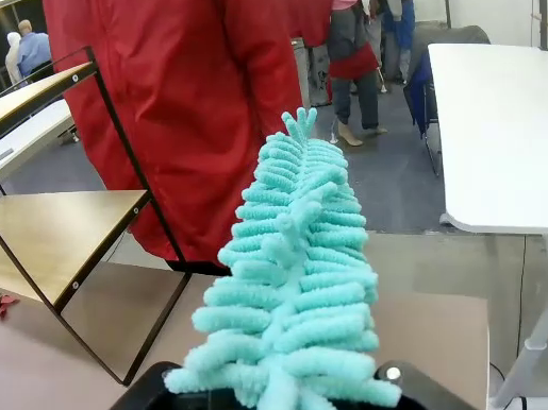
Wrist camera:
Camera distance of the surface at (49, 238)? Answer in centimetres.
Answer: 44.2 cm
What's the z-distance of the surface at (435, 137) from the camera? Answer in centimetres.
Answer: 232.2 cm
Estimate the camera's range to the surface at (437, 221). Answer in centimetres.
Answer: 178.3 cm
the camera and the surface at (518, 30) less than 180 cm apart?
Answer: No
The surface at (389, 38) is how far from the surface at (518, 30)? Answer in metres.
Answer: 1.323 m
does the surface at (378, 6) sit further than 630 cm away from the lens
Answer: No
